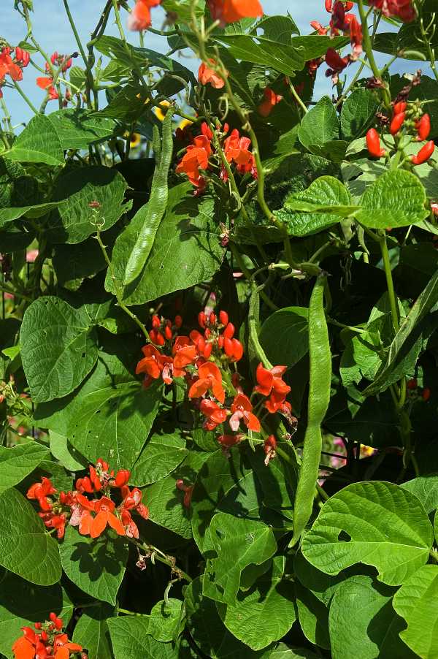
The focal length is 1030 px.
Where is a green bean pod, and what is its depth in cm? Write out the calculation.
Position in the image: (313, 408)
Edges: (293, 544), (324, 275)
Apparent size = sqrt((324 - 293)^2 + (544 - 275)^2) = 271 px
Actual size ≈ 18.7 cm
Depth = focal length * actual size / apparent size = 1030 * 18.7 / 271 = 71.1 cm
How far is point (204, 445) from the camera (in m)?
0.847
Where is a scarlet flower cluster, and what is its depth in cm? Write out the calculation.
Position in the image: (213, 378)
Edges: (152, 321), (271, 454)
Apparent size = sqrt((271 - 152)^2 + (454 - 321)^2) = 178 px
Actual size ≈ 13.4 cm
Depth = focal length * actual size / apparent size = 1030 * 13.4 / 178 = 77.5 cm
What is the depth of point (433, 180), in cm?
81.5
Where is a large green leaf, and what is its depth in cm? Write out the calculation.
Position in the image: (105, 415)
Edges: (41, 427), (159, 399)
Apparent size = sqrt((159 - 41)^2 + (427 - 399)^2) = 121 px
Actual size ≈ 10.3 cm
Depth = focal length * actual size / apparent size = 1030 * 10.3 / 121 = 87.7 cm
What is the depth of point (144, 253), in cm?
82.6
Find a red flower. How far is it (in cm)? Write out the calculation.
Position in the image: (101, 519)
Edges: (79, 530), (113, 513)
Apparent size = sqrt((113 - 79)^2 + (530 - 513)^2) = 38 px
Actual size ≈ 3.0 cm
Depth = focal length * actual size / apparent size = 1030 * 3.0 / 38 = 81.3 cm
